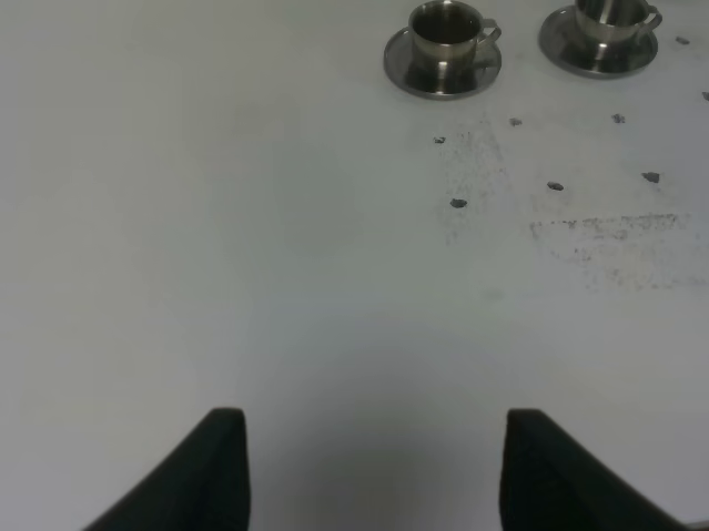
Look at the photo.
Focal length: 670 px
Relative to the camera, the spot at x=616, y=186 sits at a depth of 47.2 centimetres.
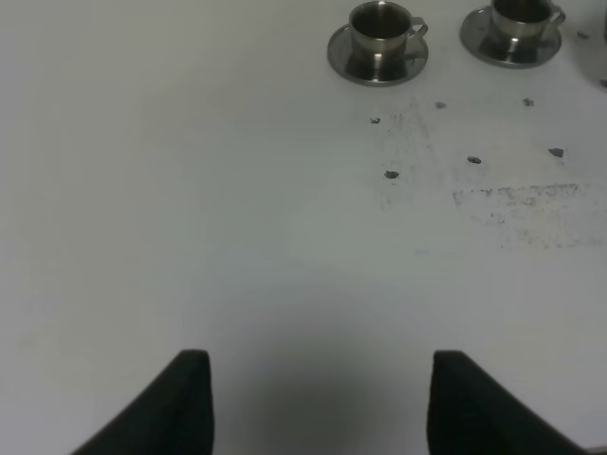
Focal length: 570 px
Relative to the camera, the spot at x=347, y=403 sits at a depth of 35.4 centimetres.
